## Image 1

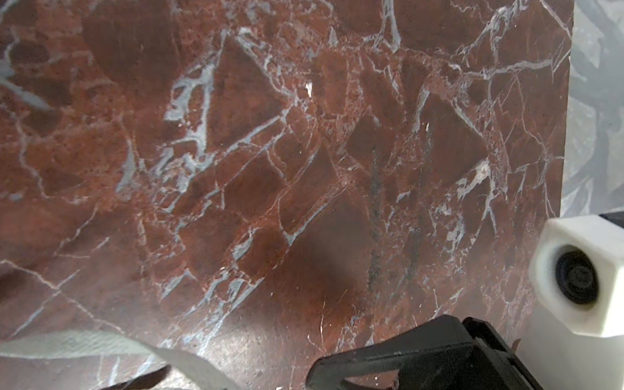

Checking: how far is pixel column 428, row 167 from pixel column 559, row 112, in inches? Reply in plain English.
Pixel column 428, row 167 and pixel column 559, row 112 are 9.0 inches apart.
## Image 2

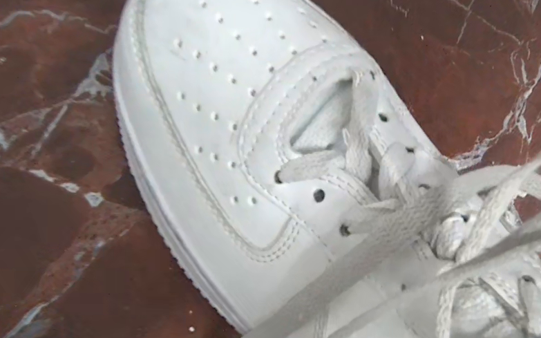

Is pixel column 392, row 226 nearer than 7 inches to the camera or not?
yes
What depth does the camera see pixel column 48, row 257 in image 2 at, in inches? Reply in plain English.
The distance from the camera to pixel column 48, row 257 in image 2 is 8.0 inches.
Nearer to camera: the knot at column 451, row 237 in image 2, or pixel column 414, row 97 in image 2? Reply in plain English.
Looking at the knot at column 451, row 237 in image 2 and pixel column 414, row 97 in image 2, the camera sits closer to the knot at column 451, row 237 in image 2.
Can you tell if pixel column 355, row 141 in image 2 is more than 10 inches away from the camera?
no
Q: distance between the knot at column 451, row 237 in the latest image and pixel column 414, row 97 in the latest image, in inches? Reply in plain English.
Straight-line distance, the knot at column 451, row 237 in the latest image to pixel column 414, row 97 in the latest image: 4.7 inches.
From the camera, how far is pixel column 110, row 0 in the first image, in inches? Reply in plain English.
The distance from the camera to pixel column 110, row 0 in the first image is 5.3 inches.
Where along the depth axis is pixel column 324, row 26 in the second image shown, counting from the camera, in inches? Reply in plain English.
Pixel column 324, row 26 in the second image shown has a depth from the camera of 6.5 inches.
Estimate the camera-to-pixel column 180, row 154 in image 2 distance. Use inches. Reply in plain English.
Measured from the camera, pixel column 180, row 154 in image 2 is 6.7 inches away.
